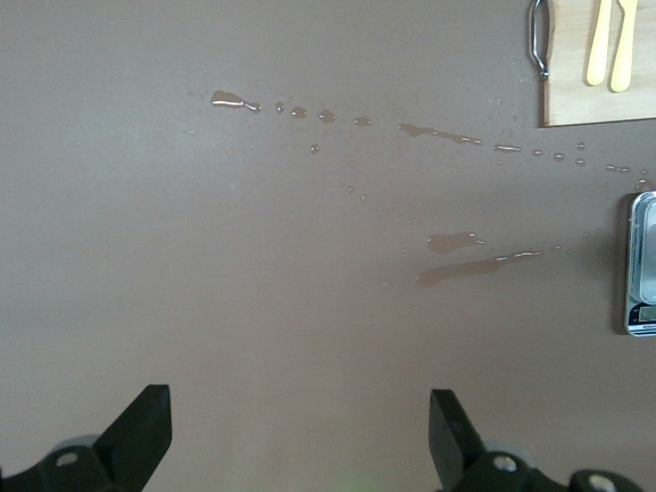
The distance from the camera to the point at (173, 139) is 58.0 cm.
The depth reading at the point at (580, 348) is 63.8 cm.
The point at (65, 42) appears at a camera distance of 55.5 cm.
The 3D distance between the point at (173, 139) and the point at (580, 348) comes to 64.5 cm.
